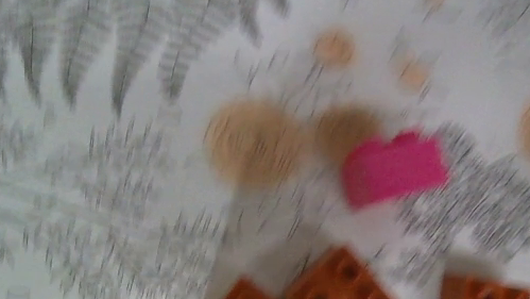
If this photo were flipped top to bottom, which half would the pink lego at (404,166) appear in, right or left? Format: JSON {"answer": "right"}
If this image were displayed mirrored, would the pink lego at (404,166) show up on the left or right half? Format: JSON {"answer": "left"}
